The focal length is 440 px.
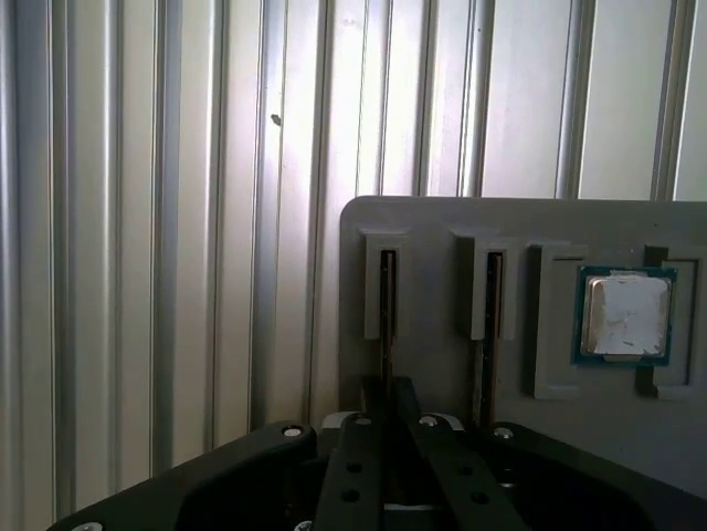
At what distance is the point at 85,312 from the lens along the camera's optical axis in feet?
0.566

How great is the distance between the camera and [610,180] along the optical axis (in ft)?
0.562

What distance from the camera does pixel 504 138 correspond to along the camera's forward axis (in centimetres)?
17.0

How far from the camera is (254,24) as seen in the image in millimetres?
164

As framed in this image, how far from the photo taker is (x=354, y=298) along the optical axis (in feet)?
0.542

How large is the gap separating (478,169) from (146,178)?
13.0cm

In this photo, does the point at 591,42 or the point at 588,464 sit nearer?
the point at 588,464

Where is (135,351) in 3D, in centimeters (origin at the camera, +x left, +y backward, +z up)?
(8.8, -17.4, -3.2)

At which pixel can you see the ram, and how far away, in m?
[387, 300], 0.163 m

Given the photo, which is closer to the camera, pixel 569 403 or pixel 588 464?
pixel 588 464

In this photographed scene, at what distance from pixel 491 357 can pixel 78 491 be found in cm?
17.5

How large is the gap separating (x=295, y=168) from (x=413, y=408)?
0.324 feet

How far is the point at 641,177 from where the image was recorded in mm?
172

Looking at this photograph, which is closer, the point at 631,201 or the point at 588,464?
the point at 588,464

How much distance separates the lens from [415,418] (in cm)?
11.8

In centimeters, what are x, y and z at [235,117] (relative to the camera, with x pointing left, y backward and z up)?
(4.6, -16.7, 5.9)

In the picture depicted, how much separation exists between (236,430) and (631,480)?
5.54 inches

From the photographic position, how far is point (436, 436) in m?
0.105
